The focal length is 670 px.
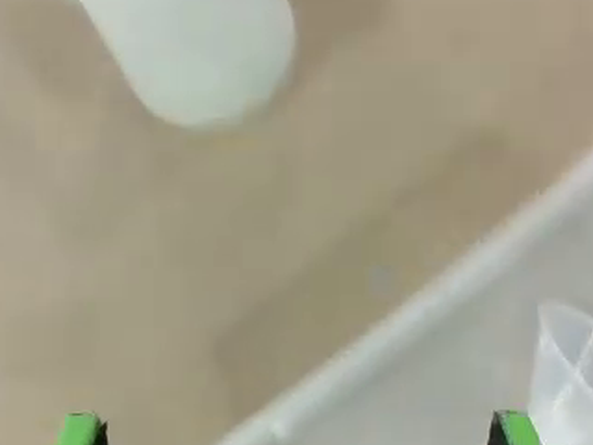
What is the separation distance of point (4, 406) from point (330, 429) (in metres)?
0.22

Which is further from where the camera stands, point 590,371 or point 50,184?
point 50,184

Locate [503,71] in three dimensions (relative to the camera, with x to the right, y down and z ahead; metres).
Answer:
(0.114, -0.084, 0.353)

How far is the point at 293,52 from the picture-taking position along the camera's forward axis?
37.7 cm

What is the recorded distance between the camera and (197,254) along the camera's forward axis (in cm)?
38.3

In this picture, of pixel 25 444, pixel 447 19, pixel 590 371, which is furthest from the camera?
pixel 25 444

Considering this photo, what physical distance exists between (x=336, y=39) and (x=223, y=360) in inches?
7.64

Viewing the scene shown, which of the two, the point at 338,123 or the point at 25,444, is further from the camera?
the point at 25,444

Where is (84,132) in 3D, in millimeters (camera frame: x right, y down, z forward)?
(-133, -57, 407)

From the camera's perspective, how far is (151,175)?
394 millimetres

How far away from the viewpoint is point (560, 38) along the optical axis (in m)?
0.35

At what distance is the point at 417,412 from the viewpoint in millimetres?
350

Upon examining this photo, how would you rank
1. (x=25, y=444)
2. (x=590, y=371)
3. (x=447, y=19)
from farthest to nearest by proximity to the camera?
(x=25, y=444) > (x=447, y=19) > (x=590, y=371)

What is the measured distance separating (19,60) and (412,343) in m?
0.32

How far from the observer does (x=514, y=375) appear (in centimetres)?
34.0

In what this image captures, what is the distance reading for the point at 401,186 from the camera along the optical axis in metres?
0.36

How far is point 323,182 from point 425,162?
0.06 meters

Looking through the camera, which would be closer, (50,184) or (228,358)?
(228,358)

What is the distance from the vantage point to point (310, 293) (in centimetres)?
36.8

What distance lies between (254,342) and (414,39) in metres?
0.19

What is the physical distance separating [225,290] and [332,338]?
0.07m

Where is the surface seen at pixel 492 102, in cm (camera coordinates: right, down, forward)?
(10.7, -6.6, 35.3)

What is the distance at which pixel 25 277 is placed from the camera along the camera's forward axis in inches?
16.09
